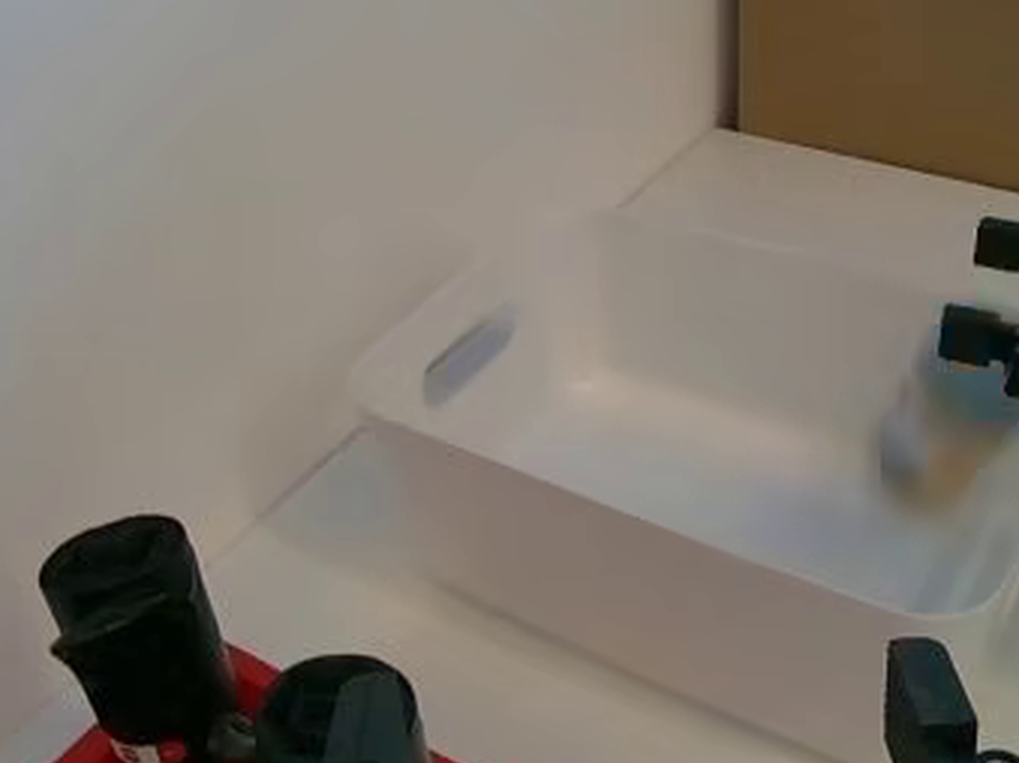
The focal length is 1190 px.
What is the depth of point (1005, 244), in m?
0.458
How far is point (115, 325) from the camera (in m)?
0.518
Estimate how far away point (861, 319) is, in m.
0.594
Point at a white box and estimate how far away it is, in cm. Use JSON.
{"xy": [629, 416], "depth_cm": 67.1}
